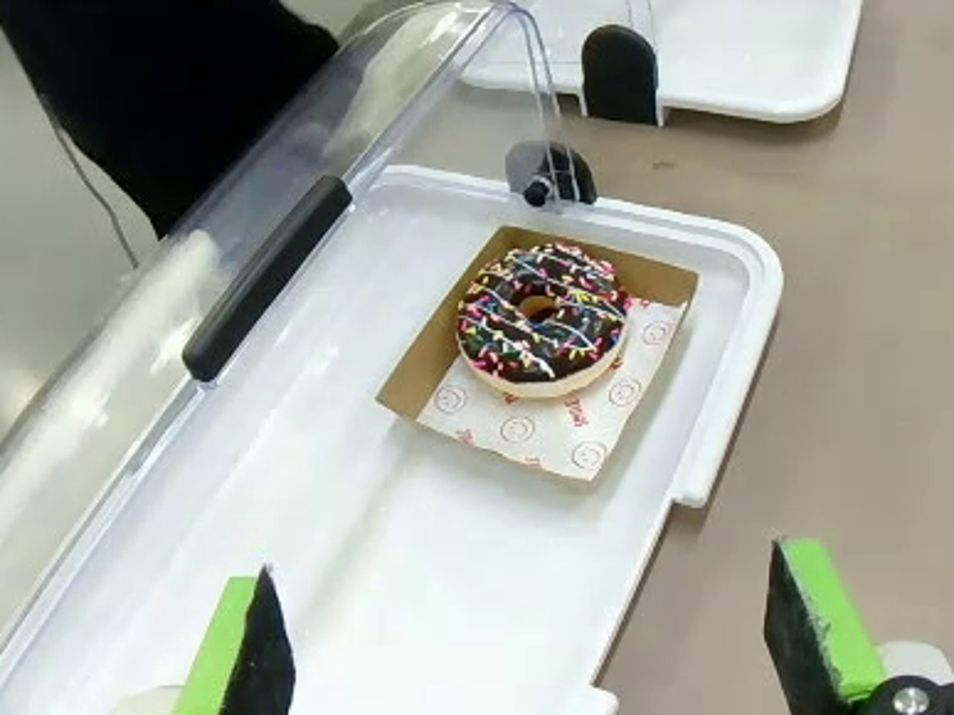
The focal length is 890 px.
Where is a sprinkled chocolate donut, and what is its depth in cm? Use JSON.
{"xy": [541, 326], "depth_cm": 47.1}
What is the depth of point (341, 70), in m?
0.414
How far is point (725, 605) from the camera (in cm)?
39.4
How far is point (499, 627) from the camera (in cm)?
39.9
